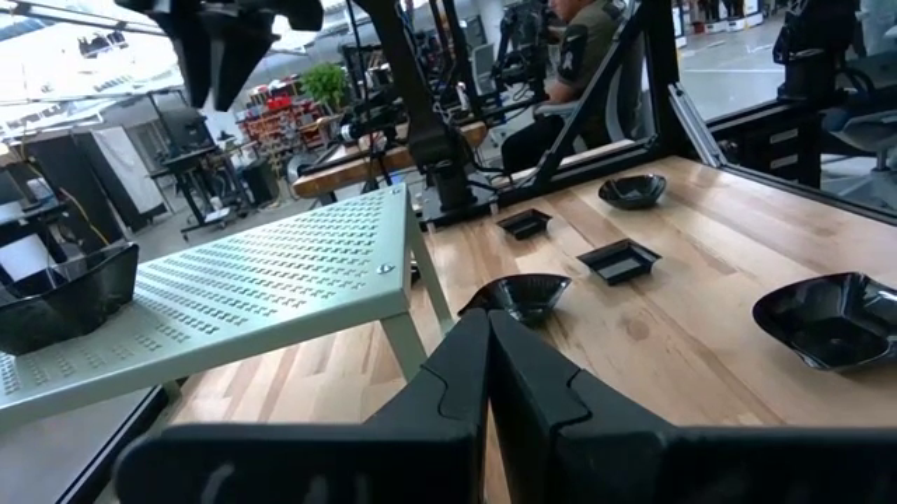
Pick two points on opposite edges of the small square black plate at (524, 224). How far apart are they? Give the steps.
True size: about 6.8 cm
Opposite edges: (507, 231), (547, 215)
Size in the image = sqrt((547 - 507)^2 + (231 - 215)^2) = 43 px
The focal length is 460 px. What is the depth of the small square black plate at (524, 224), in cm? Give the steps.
Depth = focal length * true size / size in the image = 460 * 6.8 / 43 = 72.7 cm
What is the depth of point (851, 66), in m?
0.722
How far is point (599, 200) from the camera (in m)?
0.722
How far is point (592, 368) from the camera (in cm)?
36.8
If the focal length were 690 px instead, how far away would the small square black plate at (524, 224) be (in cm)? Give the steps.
Depth = focal length * true size / size in the image = 690 * 6.8 / 43 = 109.1 cm
